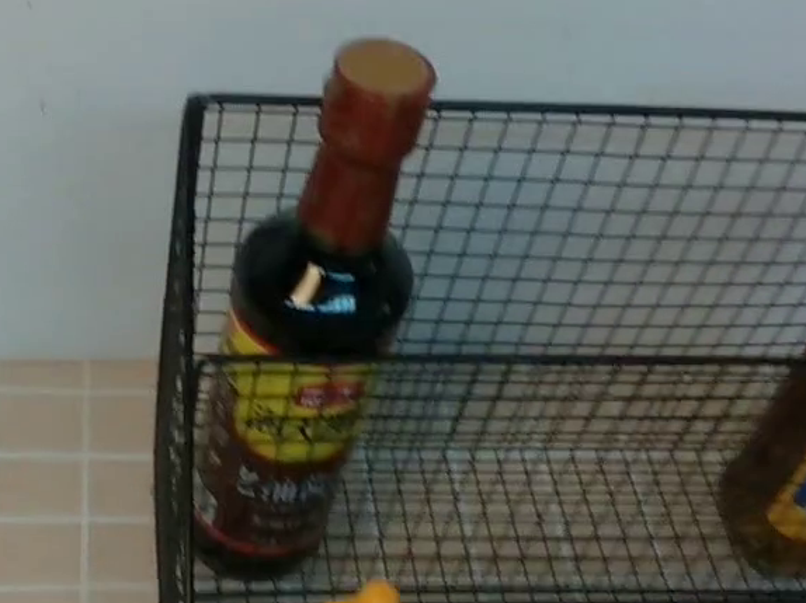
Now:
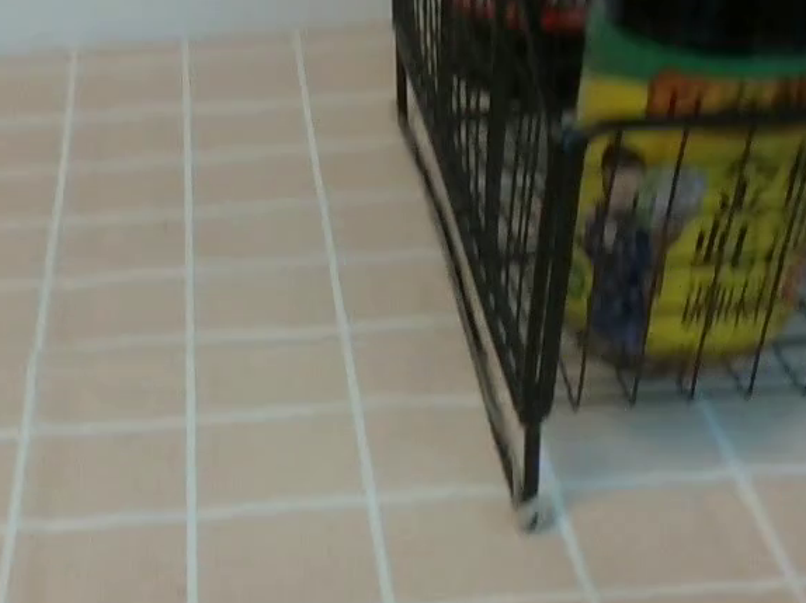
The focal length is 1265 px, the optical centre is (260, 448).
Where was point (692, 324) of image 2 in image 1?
out of view
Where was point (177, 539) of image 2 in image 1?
out of view
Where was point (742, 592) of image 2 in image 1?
out of view
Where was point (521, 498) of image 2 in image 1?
out of view
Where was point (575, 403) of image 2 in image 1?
out of view
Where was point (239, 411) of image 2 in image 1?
out of view
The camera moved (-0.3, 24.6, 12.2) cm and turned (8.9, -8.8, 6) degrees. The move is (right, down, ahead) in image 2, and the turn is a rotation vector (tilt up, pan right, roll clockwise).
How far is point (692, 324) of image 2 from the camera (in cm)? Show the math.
In image 1: out of view, so can't triangulate
Estimated depth: about 33.3 cm
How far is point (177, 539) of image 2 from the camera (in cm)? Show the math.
In image 1: out of view, so can't triangulate
Estimated depth: about 32.6 cm
